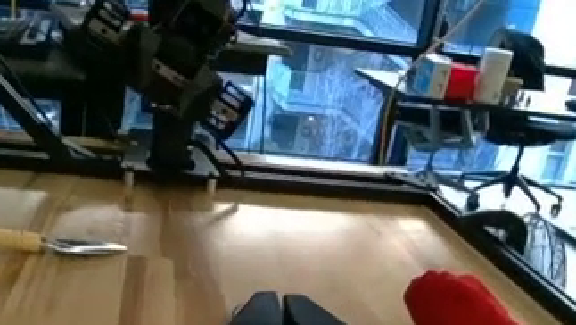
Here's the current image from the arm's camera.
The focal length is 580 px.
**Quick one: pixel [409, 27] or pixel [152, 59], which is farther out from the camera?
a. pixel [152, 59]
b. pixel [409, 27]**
b.

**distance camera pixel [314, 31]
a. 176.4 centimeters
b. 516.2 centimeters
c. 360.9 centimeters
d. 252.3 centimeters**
c.

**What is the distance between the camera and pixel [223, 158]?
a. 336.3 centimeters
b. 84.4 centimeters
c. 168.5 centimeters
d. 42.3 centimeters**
b.

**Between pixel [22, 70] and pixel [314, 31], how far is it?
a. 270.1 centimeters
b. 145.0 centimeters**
a.

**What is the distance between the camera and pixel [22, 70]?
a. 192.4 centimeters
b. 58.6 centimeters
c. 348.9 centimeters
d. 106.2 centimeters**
d.

